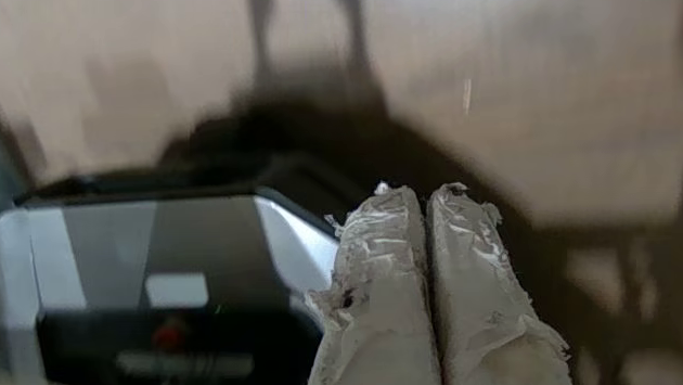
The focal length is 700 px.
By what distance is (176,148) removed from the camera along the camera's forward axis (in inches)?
32.04

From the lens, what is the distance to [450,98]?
69.0cm

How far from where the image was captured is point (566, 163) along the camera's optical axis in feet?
2.225

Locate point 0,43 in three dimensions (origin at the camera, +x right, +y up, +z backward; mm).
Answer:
(-394, 170, -838)

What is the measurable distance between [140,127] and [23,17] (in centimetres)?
17.5

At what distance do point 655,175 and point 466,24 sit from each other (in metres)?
0.228

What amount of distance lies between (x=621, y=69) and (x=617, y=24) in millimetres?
40

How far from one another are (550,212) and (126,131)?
0.484 metres

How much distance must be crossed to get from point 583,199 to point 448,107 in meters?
0.161

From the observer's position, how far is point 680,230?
672 millimetres

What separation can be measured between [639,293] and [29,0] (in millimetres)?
731

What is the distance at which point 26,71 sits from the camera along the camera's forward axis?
33.11 inches

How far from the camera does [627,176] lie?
66.5 cm

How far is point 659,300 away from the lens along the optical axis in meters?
0.710

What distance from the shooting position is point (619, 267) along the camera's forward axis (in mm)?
708

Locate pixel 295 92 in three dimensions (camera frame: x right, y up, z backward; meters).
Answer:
(-0.047, 0.101, -0.741)

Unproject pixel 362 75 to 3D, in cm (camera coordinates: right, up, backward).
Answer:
(2.2, 11.4, -71.1)

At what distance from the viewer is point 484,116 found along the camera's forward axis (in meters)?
0.687
